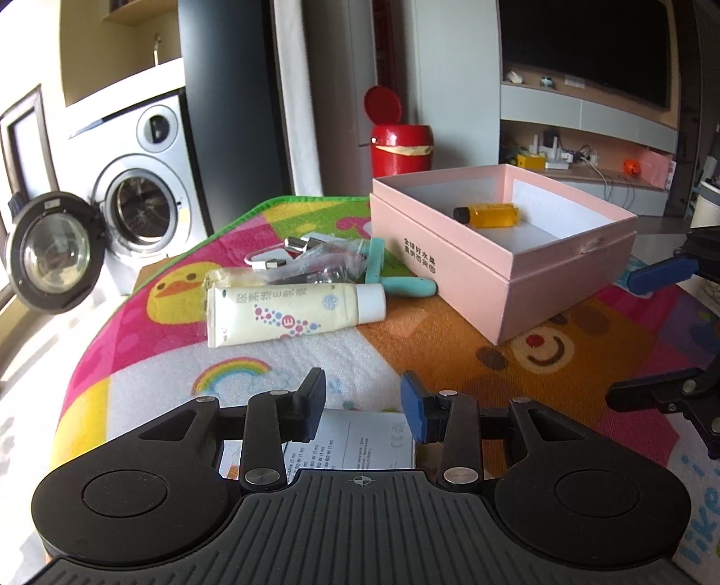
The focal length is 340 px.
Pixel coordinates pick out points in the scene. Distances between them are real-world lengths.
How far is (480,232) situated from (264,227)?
26.4 centimetres

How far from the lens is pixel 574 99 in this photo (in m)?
1.417

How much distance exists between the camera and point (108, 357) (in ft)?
0.732

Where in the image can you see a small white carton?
[360, 439]

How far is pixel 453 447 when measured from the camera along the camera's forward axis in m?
0.070

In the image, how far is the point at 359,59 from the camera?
1167 millimetres

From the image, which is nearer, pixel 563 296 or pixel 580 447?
pixel 580 447

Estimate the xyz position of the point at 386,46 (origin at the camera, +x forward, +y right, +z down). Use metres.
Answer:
(1.420, 0.137, -1.328)

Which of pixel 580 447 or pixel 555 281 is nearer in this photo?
pixel 580 447

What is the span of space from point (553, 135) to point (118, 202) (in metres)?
2.542

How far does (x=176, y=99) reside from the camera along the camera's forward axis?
0.917 metres

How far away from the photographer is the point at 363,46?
1.147 meters

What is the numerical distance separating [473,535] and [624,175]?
285.2cm

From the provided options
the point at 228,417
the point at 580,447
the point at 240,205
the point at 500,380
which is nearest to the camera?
the point at 580,447

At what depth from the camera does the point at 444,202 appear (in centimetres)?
37.4

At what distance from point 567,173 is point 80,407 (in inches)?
91.98

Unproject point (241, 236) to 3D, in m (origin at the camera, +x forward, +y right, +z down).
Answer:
(0.394, -0.147, -0.075)

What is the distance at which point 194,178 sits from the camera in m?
1.104
